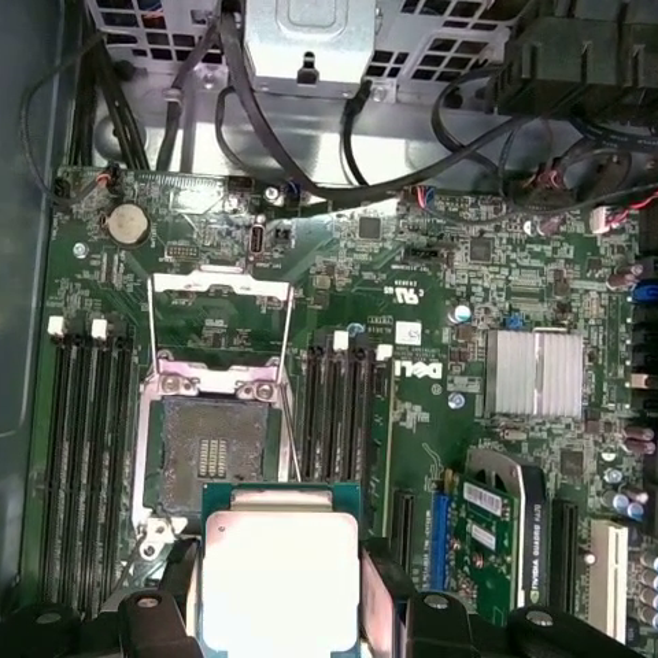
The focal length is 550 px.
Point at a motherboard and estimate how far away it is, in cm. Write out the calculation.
Location: (392, 348)
Edges: (37, 384), (652, 430)
Apparent span = sqrt((652 - 37)**2 + (430 - 384)**2) = 617 px
Actual span ~ 30.4 cm
Distance from the camera = focal length * actual span / apparent span = 550 * 30.4 / 617 = 27.1 cm
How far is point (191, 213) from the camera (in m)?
0.278
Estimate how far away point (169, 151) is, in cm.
29.4
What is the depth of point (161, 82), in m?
0.299
